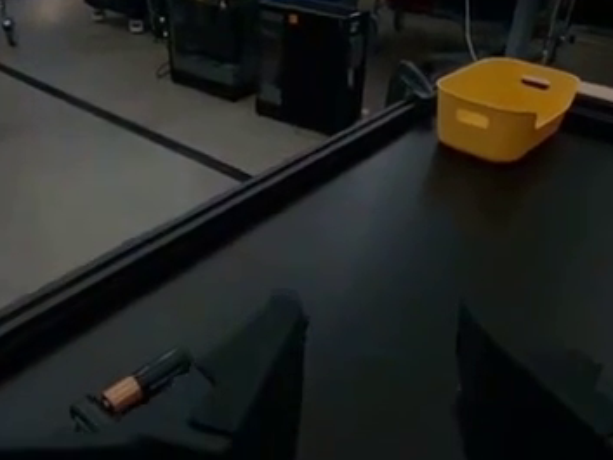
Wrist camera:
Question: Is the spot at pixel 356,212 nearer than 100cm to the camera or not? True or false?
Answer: true

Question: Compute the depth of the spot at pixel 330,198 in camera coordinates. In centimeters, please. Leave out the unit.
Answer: 47.1

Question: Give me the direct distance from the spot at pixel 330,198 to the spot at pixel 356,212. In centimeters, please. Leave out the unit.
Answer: 2.9

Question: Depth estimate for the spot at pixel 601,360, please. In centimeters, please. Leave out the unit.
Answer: 32.8

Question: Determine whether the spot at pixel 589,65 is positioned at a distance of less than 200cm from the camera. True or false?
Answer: false

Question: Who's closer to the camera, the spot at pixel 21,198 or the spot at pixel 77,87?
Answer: spot at pixel 21,198

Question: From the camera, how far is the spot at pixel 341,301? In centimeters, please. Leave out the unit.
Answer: 36.4

